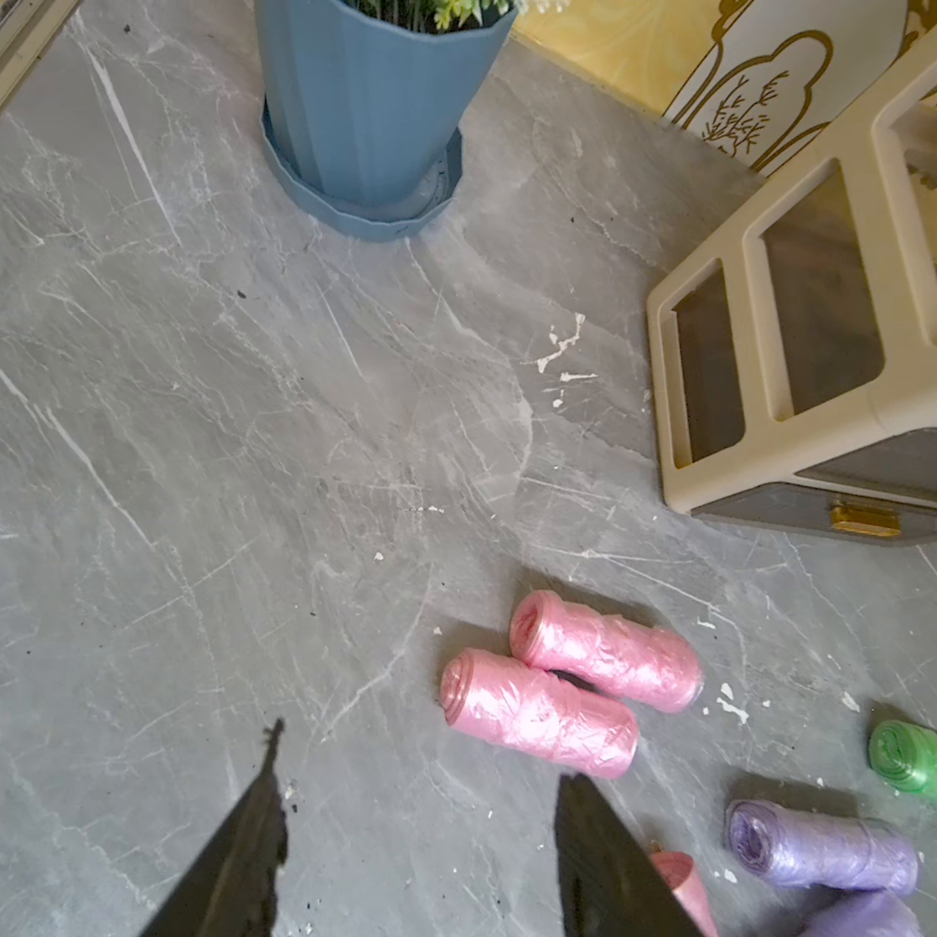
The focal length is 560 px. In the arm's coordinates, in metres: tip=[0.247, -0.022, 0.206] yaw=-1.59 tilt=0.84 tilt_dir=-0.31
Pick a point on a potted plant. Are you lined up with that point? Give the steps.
Potted plant: at (372, 68)
Where the gripper would land if lowered vertically: (292, 730)
Gap right in the picture ≈ 0.009 m
Gap up in the picture ≈ 0.272 m
Picture right, in the arm's axes = (cos(yaw), sin(yaw)) = (cos(-1.59), sin(-1.59)) = (-0.019, -1.000)
Picture up, in the arm's axes = (-sin(yaw), cos(yaw)) = (1.000, -0.019)
Move = gap right × picture right + gap up × picture up = 0.009 × (-0.019, -1.000) + 0.272 × (1.000, -0.019) = (0.272, -0.014) m
Target = tip + move = (0.247, -0.022) + (0.272, -0.014) = (0.519, -0.036) m
Distance to move = √(0.272² + (-0.014)²) = 0.272 m
Lined up (within 0.02 m)? 0.272 ≥ 0.02, so no
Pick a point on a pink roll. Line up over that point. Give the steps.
Pink roll: at (506, 703)
Where the gripper would land if lowered vertically: (292, 730)
Gap right in the picture ≈ 0.099 m
Gap up in the picture ≈ 0.011 m
Picture right, in the arm's axes = (cos(yaw), sin(yaw)) = (cos(-1.59), sin(-1.59)) = (-0.019, -1.000)
Picture up, in the arm's axes = (-sin(yaw), cos(yaw)) = (1.000, -0.019)
Move = gap right × picture right + gap up × picture up = 0.099 × (-0.019, -1.000) + 0.011 × (1.000, -0.019) = (0.009, -0.099) m
Target = tip + move = (0.247, -0.022) + (0.009, -0.099) = (0.256, -0.121) m
Distance to move = √(0.009² + (-0.099)²) = 0.099 m
Lined up before moving (within 0.02 m)? 0.099 ≥ 0.02, so no
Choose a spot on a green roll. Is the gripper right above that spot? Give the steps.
Green roll: at (914, 759)
Where the gripper would land if lowered vertically: (292, 730)
Gap right in the picture ≈ 0.369 m
Gap up in the picture ≈ -0.023 m
Picture right, in the arm's axes = (cos(yaw), sin(yaw)) = (cos(-1.59), sin(-1.59)) = (-0.019, -1.000)
Picture up, in the arm's axes = (-sin(yaw), cos(yaw)) = (1.000, -0.019)
Move = gap right × picture right + gap up × picture up = 0.369 × (-0.019, -1.000) + (-0.023) × (1.000, -0.019) = (-0.030, -0.369) m
Target = tip + move = (0.247, -0.022) + (-0.030, -0.369) = (0.217, -0.391) m
Distance to move = √((-0.030)² + (-0.369)²) = 0.370 m
Lined up (within 0.02 m)? 0.370 ≥ 0.02, so no
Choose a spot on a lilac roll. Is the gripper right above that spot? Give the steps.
Lilac roll: at (797, 850)
Where the gripper would land if lowered vertically: (292, 730)
Gap right in the picture ≈ 0.262 m
Gap up in the picture ≈ -0.060 m
Picture right, in the arm's axes = (cos(yaw), sin(yaw)) = (cos(-1.59), sin(-1.59)) = (-0.019, -1.000)
Picture up, in the arm's axes = (-sin(yaw), cos(yaw)) = (1.000, -0.019)
Move = gap right × picture right + gap up × picture up = 0.262 × (-0.019, -1.000) + (-0.060) × (1.000, -0.019) = (-0.065, -0.261) m
Target = tip + move = (0.247, -0.022) + (-0.065, -0.261) = (0.182, -0.283) m
Distance to move = √((-0.065)² + (-0.261)²) = 0.269 m
Lined up (within 0.02 m)? 0.269 ≥ 0.02, so no
